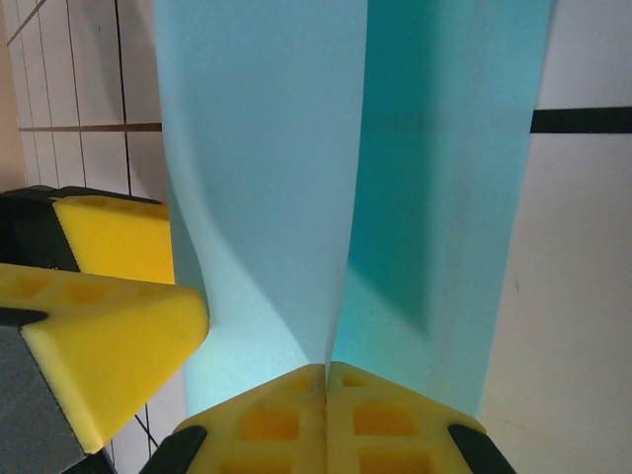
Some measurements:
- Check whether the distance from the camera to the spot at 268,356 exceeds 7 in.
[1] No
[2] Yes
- 1
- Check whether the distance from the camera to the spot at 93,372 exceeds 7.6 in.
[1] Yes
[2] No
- 2
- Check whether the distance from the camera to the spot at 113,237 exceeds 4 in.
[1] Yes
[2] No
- 1
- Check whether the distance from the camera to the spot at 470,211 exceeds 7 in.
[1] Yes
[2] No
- 2
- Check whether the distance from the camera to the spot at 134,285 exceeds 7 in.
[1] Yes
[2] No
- 2
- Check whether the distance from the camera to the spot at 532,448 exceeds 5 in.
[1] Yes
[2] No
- 2
